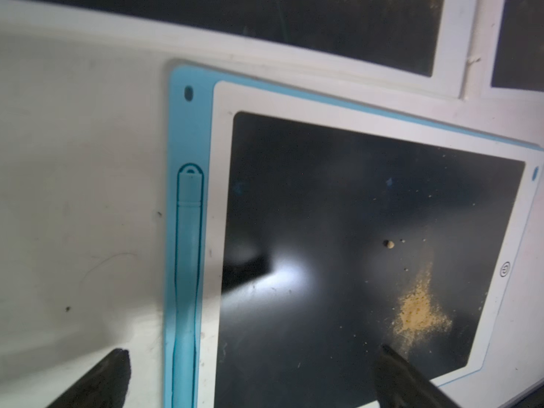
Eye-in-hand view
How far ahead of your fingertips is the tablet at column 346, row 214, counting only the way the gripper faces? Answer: 0.059 metres
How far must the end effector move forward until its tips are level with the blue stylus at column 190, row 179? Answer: 0.035 metres
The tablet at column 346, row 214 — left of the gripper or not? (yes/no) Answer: no
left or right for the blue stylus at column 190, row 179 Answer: left
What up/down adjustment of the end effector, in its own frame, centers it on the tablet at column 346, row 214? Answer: up 0.029 metres
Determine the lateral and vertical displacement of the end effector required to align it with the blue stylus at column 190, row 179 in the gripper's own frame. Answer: left 0.025 metres; up 0.056 metres
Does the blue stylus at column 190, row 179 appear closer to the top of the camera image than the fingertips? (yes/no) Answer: yes
